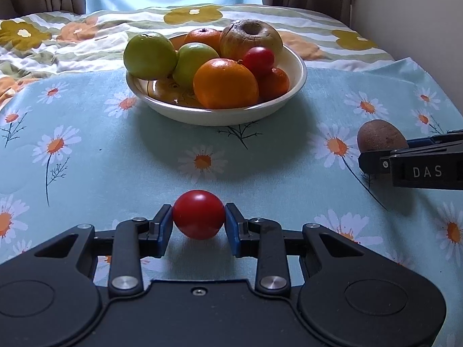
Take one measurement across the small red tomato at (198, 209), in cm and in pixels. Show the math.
Actual size ≈ 3.0 cm
Endpoints: (198, 189), (198, 240)
Size in pixels = 240 − 189 = 51 px
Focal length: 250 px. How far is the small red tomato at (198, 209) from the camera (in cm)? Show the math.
Distance from the camera = focal length × actual size / size in pixels = 250 × 3.0 / 51 = 14.7 cm
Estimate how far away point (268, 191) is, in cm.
18.7
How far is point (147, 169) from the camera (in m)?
0.209
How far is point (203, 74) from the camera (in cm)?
20.8
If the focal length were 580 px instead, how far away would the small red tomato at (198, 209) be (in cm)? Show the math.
Distance from the camera = focal length × actual size / size in pixels = 580 × 3.0 / 51 = 34.1 cm
